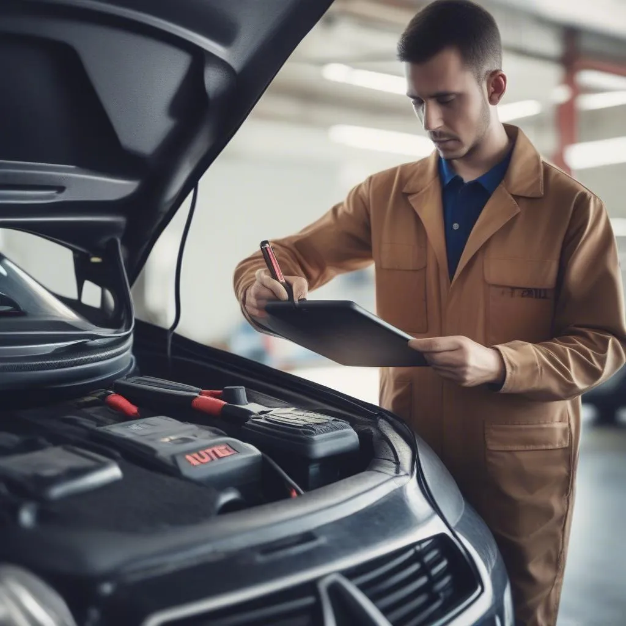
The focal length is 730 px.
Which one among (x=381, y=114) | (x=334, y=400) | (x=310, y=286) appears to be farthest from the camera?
(x=381, y=114)

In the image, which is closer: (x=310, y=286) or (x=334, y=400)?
(x=334, y=400)

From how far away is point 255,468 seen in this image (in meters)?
0.92

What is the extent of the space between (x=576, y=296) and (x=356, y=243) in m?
0.47

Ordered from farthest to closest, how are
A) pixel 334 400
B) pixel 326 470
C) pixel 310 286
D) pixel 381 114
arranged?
pixel 381 114
pixel 310 286
pixel 334 400
pixel 326 470

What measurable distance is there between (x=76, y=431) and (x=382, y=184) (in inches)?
29.9

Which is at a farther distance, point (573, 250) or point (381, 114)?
point (381, 114)

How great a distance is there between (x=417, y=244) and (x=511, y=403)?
335 mm

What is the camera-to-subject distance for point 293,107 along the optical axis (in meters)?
6.66

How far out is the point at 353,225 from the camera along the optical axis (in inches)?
58.6

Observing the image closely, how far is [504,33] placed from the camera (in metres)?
5.61

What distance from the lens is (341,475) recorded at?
3.46ft

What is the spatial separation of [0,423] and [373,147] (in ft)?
22.9

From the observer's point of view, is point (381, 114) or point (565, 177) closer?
point (565, 177)

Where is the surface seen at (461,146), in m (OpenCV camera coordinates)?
(0.26, -0.29, 1.27)

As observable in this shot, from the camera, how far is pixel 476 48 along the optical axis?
4.12 ft

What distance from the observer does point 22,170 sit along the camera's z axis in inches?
48.1

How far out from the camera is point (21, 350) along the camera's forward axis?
3.75 feet

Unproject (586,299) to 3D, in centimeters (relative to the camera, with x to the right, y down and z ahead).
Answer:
(46, -2, 123)

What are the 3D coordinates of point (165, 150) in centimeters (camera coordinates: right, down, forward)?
(-27, -29, 131)

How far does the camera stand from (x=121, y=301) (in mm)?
1386

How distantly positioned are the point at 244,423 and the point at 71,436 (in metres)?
0.24

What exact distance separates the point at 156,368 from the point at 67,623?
0.81 meters
